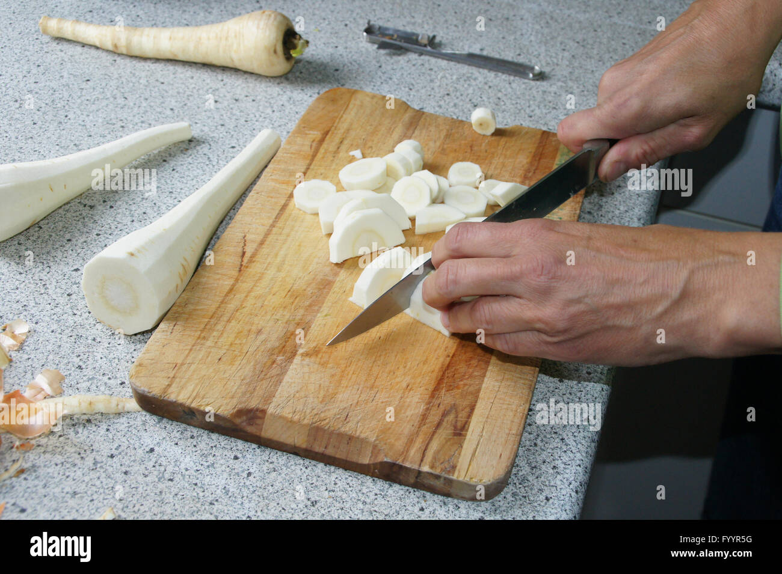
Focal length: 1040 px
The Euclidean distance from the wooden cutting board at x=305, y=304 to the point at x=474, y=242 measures 5 inches.
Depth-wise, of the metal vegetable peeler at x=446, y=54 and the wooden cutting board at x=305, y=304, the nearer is the wooden cutting board.
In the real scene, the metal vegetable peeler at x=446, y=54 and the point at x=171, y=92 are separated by 9 inches, point to point.
